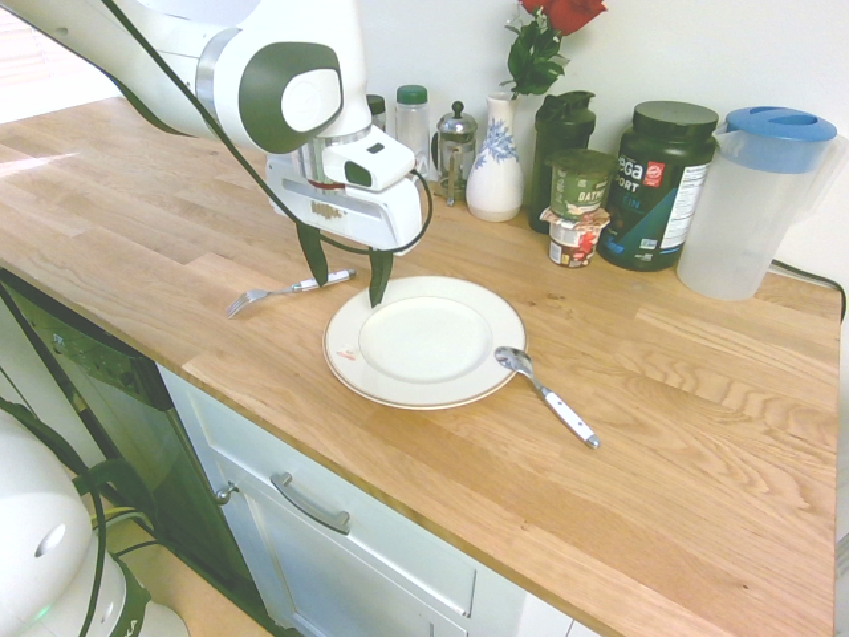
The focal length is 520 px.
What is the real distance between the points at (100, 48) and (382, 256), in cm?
30.9
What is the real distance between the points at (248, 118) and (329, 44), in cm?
10.0
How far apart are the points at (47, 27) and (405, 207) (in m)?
0.31
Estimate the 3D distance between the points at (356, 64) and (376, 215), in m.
0.14
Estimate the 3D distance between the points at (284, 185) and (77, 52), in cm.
23.7
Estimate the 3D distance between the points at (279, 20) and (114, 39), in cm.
12.3
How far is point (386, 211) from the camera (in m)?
0.53
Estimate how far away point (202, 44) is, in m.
0.41
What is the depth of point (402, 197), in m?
0.53
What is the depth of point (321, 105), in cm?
43.4
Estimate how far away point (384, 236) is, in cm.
55.9
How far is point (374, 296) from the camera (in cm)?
63.6
